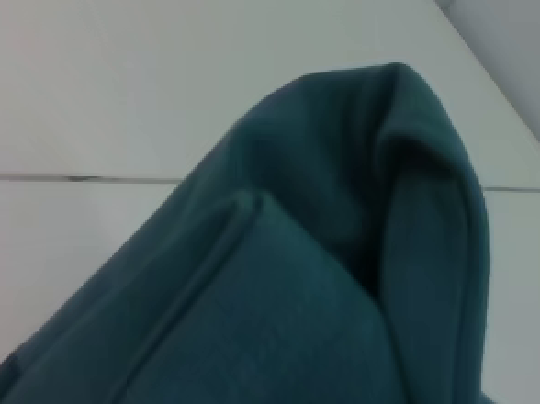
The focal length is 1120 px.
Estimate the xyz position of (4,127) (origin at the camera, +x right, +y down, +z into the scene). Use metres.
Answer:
(-0.112, -0.032, 0.482)

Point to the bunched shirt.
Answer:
[309, 381]

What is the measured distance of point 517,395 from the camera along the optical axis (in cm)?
58.5

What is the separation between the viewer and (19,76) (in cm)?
51.2

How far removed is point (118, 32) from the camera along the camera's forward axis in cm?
58.8

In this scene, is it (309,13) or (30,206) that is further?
(309,13)

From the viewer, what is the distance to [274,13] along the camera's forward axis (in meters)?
0.721

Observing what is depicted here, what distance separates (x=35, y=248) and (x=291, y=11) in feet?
1.128

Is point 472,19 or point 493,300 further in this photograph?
point 472,19

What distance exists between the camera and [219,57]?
63.6cm

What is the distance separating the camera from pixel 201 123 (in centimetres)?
57.8

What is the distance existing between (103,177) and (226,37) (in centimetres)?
18.7

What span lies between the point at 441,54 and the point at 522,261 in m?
0.223

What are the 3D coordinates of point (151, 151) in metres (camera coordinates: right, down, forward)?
(-0.056, -0.024, 0.535)

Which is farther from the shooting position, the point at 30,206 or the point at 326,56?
the point at 326,56

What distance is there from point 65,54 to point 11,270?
152 mm

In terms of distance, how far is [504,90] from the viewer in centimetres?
90.0

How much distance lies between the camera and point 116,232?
479 millimetres
